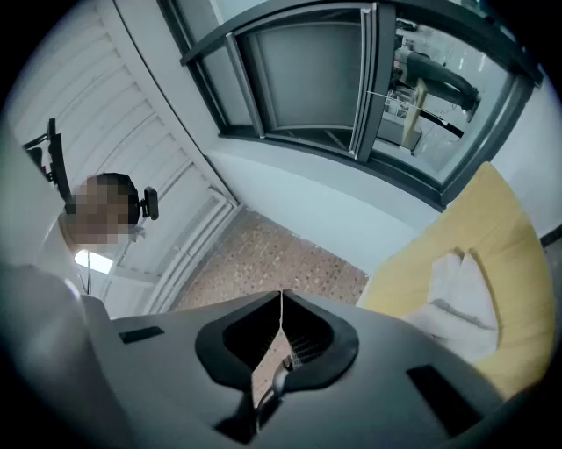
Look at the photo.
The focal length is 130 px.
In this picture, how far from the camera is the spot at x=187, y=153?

137.5 centimeters.

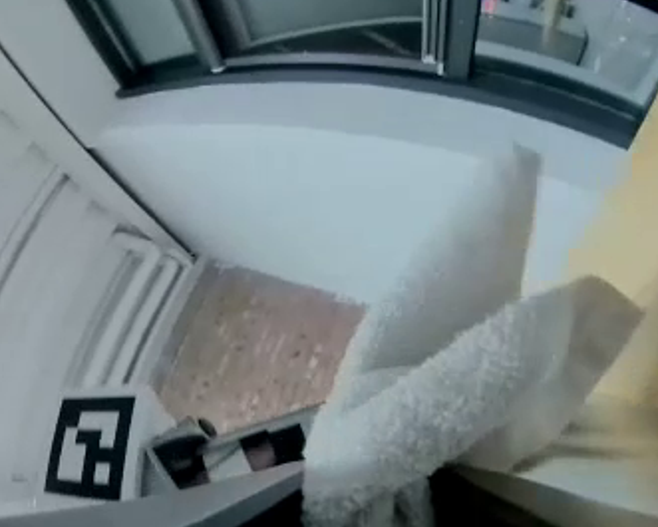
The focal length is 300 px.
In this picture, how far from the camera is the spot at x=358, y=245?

122.6 centimeters.

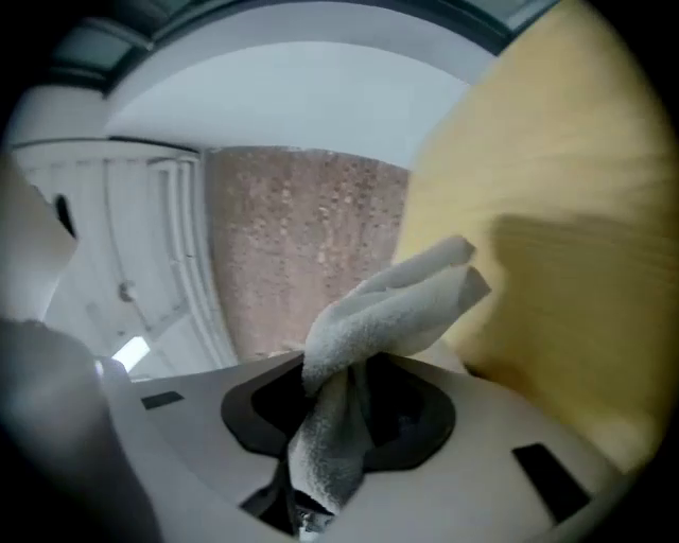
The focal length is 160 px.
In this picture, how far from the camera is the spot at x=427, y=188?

28.0 centimeters.

